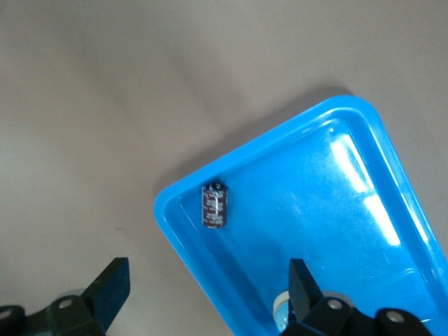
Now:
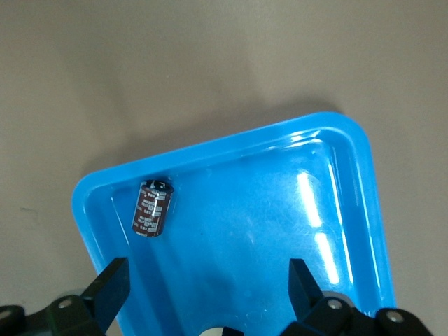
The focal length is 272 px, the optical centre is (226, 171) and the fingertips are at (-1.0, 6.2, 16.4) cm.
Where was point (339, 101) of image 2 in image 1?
[345, 83]
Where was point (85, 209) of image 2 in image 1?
[165, 218]
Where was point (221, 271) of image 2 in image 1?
[280, 243]
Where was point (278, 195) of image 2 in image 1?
[313, 171]
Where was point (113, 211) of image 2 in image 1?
[185, 215]
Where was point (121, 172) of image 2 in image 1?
[184, 184]
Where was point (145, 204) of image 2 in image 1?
[209, 203]
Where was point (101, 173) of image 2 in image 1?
[170, 189]
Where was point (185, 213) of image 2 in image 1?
[240, 204]
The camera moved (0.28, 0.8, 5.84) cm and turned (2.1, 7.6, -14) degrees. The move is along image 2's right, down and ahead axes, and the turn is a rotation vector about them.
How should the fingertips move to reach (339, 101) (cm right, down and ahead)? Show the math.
Match in image 1: (345, 83)
Lens distortion: small
With the camera's turn undone = (345, 83) rotated by (-2.1, -7.6, 14) degrees = (319, 123)
Parallax in y = 123 - 101 = 22 px
Pixels from centre = 123 - 171 = -48 px
Depth = (focal length * move down - pixels from centre * move ahead) / parallax = (272 * 0.8 - (-48) * 5.84) / 22 = (217.6 - (-280.32)) / 22 = 497.92 / 22 = 22.6 cm
Right of the camera = (x - centre x) * depth / focal length = (339 - 226) * 22.6 / 272 = 9.4 cm
Down from the camera = (y - centre y) * depth / focal length = (101 - 171) * 22.6 / 272 = -5.8 cm
From the fingertips = (right, down, depth) - fingertips = (9.4, -5.8, 22.6) - (-1.0, 6.2, 16.4) = (10.4, -12.0, 6.2) cm
Is that point where the fingertips would close? no
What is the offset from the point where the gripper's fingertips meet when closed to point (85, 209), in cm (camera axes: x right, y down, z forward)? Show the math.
Match in image 1: (165, 218)
Lens distortion: small
With the camera's turn undone = (165, 218) rotated by (-2.1, -7.6, 14) degrees = (114, 209)
Parallax in x = 114 - 85 = 29 px
Pixels from centre = 114 - 226 = -112 px
Depth = (focal length * move right - pixels from centre * move ahead) / parallax = (272 * 0.28 - (-112) * 5.84) / 29 = (76.16 - (-654.08)) / 29 = 730.24 / 29 = 25.2 cm
Right of the camera ~ -13.2 cm
Down from the camera ~ 3.6 cm
From the fingertips = (right, down, depth) - fingertips = (-13.2, 3.6, 25.2) - (-1.0, 6.2, 16.4) = (-12.2, -2.6, 8.8) cm
Is that point where the fingertips would close? no
